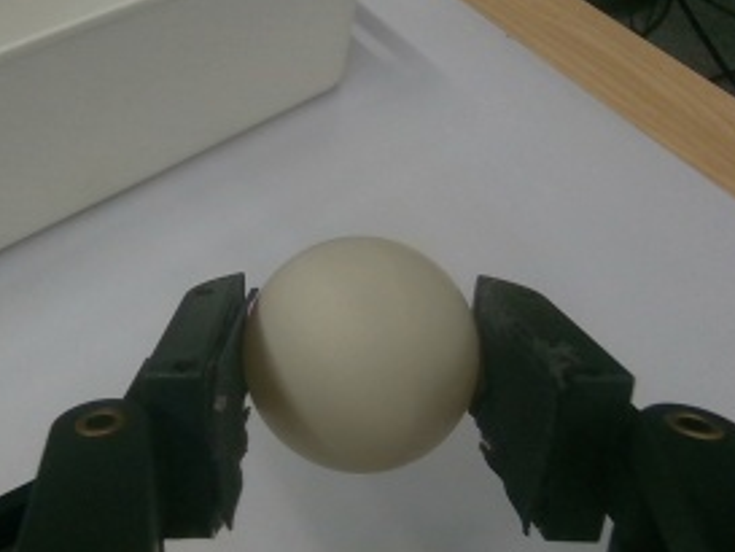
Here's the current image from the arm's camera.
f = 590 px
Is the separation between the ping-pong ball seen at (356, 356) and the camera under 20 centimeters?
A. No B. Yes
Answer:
B. Yes
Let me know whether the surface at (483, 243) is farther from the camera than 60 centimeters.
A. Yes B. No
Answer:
B. No
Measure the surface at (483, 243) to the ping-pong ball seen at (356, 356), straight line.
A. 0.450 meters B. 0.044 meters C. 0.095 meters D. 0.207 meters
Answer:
D. 0.207 meters
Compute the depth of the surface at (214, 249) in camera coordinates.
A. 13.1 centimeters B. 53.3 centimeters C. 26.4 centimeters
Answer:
C. 26.4 centimeters
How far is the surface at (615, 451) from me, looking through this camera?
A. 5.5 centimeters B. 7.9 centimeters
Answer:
B. 7.9 centimeters
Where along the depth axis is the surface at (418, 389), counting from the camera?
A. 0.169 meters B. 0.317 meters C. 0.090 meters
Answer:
C. 0.090 meters
